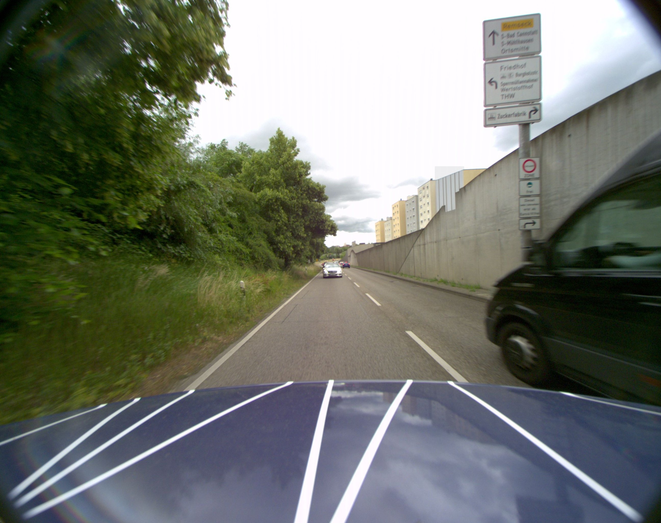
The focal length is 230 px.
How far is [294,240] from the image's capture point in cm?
1917

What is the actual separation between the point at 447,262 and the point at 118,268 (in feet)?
42.5

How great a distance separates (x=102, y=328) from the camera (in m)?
3.48

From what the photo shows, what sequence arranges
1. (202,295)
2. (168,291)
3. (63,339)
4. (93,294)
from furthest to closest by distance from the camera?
(202,295)
(168,291)
(93,294)
(63,339)

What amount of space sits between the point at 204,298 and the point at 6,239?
3.50 m

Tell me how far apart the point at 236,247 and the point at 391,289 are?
905cm

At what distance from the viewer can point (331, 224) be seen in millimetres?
20773

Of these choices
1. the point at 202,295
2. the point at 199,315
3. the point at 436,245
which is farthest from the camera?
the point at 436,245

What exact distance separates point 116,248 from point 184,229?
1.76 meters

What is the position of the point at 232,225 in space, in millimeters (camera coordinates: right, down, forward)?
(-6142, -2360, 14310)

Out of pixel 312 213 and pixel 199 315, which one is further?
pixel 312 213

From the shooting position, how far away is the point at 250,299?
7.44m

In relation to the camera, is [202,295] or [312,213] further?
[312,213]

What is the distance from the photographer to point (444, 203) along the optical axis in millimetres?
70069

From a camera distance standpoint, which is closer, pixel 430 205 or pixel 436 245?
pixel 436 245

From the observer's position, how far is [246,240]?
14.8 metres

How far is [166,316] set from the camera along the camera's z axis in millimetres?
4550

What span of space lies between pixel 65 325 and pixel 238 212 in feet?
46.9

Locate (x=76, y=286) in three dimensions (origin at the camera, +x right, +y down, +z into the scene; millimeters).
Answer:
(-4683, 407, 4251)

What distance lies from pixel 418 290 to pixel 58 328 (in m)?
12.3

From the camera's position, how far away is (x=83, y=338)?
10.0ft

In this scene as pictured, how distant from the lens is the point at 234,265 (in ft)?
39.8

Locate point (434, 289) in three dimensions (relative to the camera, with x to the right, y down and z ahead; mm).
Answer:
(5111, 1275, 11548)
